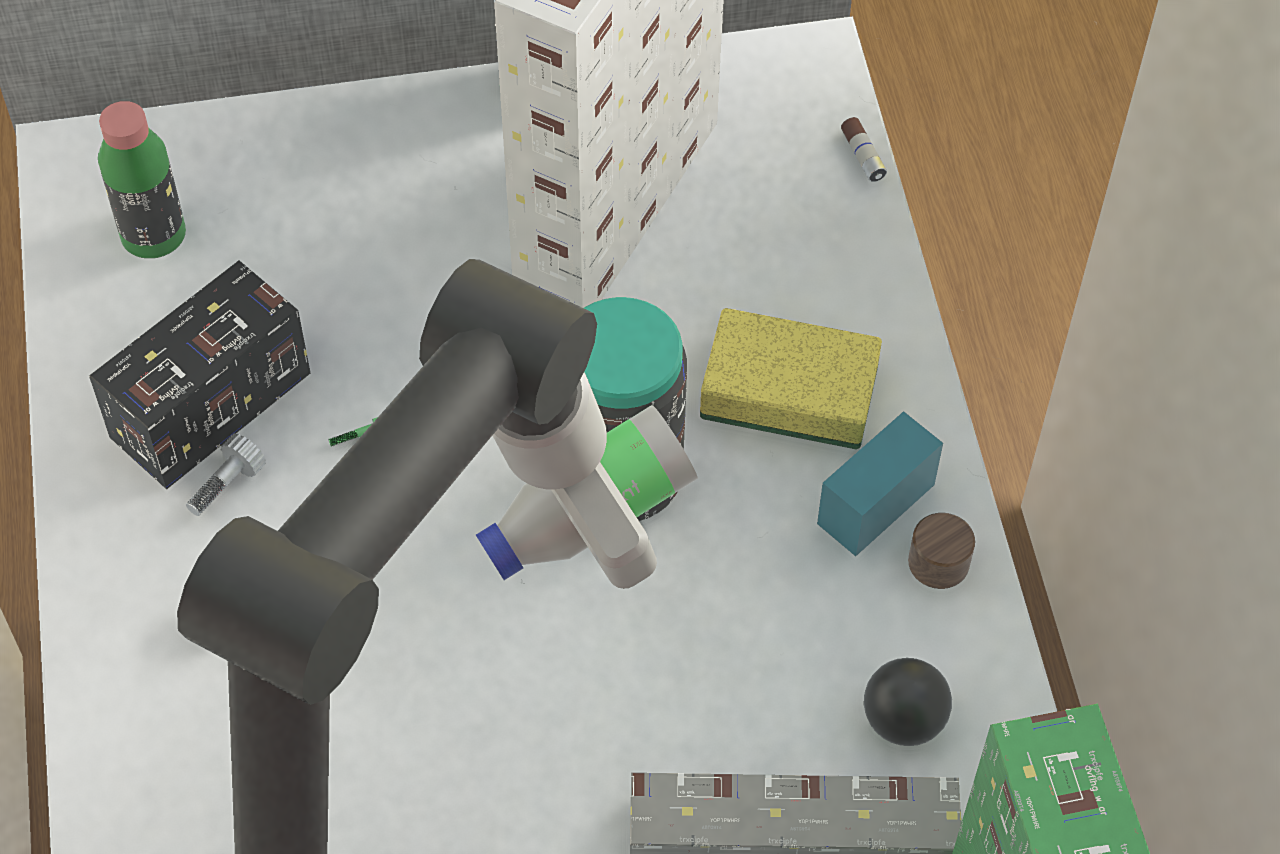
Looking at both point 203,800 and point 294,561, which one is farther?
point 203,800

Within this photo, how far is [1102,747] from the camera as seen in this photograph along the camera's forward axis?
1228 millimetres

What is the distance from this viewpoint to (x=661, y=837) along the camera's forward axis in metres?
1.41

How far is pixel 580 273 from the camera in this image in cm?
159.2

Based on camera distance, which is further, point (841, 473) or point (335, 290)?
point (335, 290)

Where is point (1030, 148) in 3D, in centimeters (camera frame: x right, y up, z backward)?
(44.4, 31.6, -275.8)

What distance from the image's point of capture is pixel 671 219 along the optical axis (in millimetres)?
1695

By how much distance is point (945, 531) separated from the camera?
152.5 centimetres

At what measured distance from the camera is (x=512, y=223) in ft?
5.20

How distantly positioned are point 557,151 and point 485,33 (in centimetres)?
33.6

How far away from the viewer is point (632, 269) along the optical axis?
5.485ft

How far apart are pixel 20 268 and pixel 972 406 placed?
3.431 feet

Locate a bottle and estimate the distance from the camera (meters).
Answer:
(139,183), 1.605 meters

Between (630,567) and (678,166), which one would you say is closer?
(630,567)

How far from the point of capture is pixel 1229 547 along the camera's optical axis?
74.01 inches

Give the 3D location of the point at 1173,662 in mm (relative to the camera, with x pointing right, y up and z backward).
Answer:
(454, -200, -2064)

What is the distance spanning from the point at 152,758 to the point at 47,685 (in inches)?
3.36

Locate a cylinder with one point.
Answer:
(941,550)

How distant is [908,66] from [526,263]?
4.283 ft
